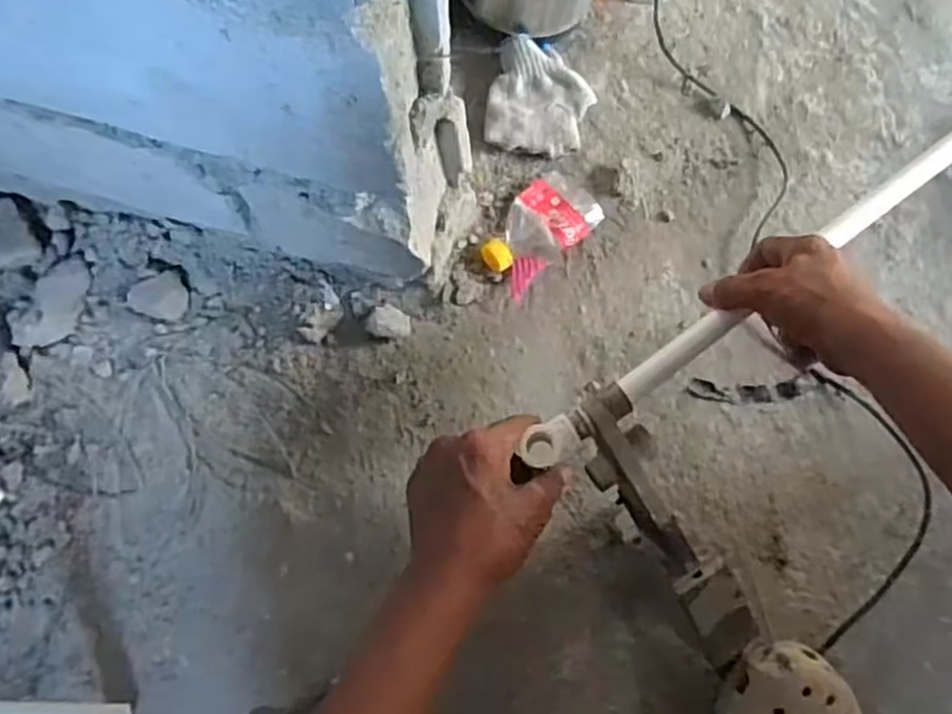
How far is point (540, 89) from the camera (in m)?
0.760
